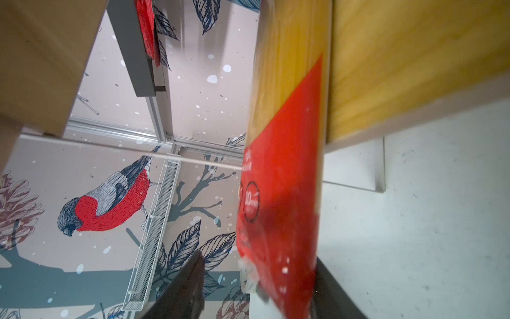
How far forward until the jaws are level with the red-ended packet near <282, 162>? 0.5 inches
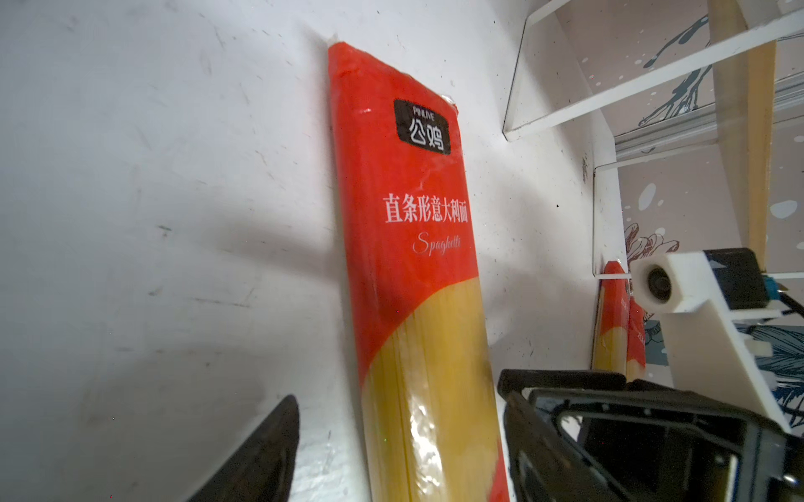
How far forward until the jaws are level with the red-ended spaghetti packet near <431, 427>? 0.5 inches
